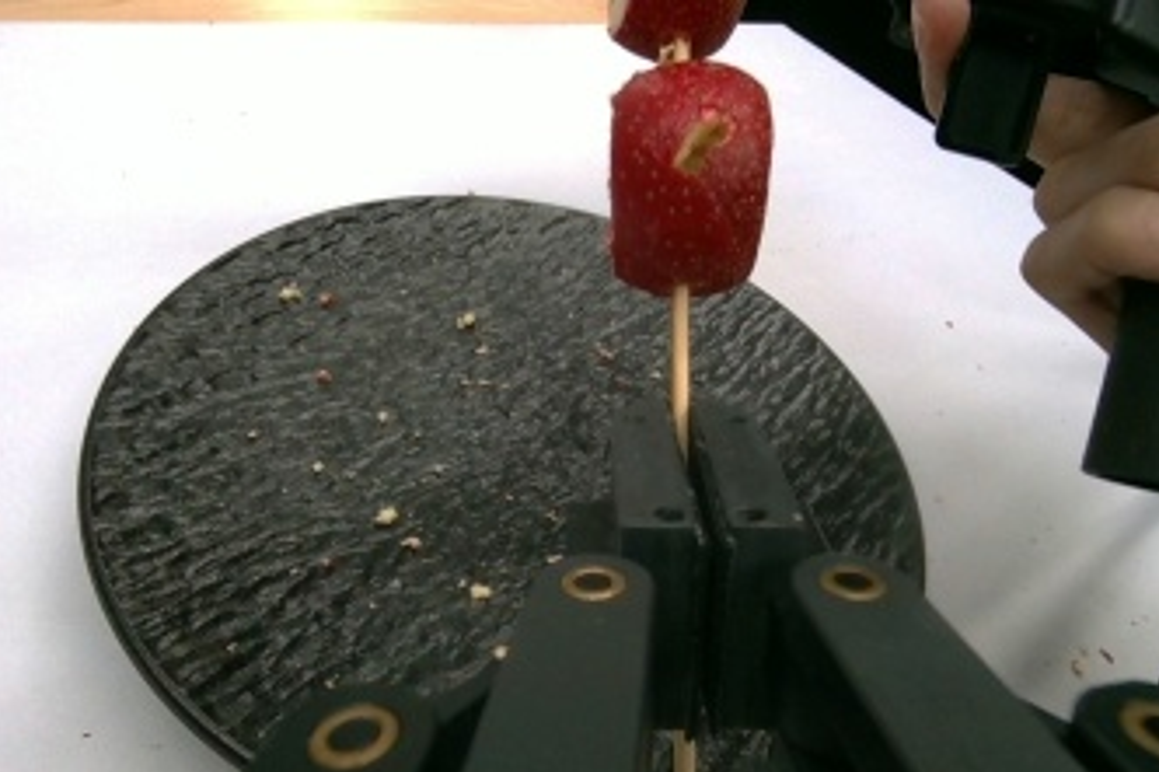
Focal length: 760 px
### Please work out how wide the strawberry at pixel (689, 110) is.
I'd put it at 0.8 inches.

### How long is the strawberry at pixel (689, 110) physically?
Best guess, 1.1 inches.

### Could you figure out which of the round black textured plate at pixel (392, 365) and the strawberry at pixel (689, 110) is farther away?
Looks like the round black textured plate.

